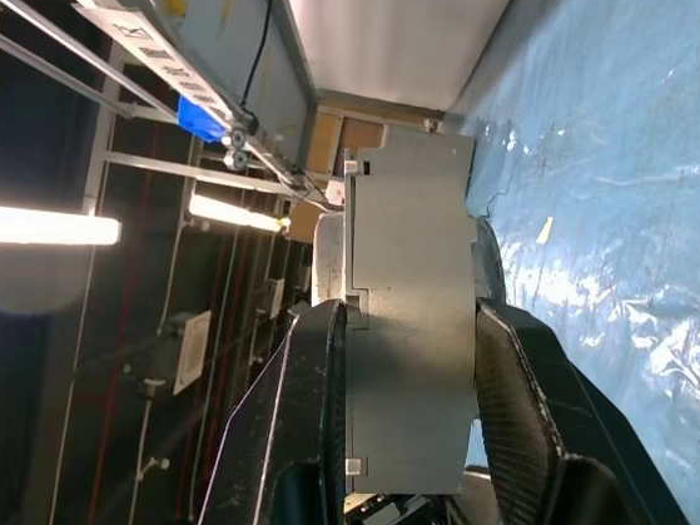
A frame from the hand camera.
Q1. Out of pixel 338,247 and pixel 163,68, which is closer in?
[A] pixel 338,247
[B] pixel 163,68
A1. [A] pixel 338,247

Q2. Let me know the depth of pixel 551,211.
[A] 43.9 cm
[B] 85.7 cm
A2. [A] 43.9 cm

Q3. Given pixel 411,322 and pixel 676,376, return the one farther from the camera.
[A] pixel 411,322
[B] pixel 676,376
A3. [B] pixel 676,376

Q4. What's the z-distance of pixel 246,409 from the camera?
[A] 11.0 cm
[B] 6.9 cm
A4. [B] 6.9 cm

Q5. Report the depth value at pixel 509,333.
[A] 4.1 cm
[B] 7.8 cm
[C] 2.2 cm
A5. [B] 7.8 cm

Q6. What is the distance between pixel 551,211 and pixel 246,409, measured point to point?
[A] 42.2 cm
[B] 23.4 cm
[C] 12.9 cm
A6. [A] 42.2 cm

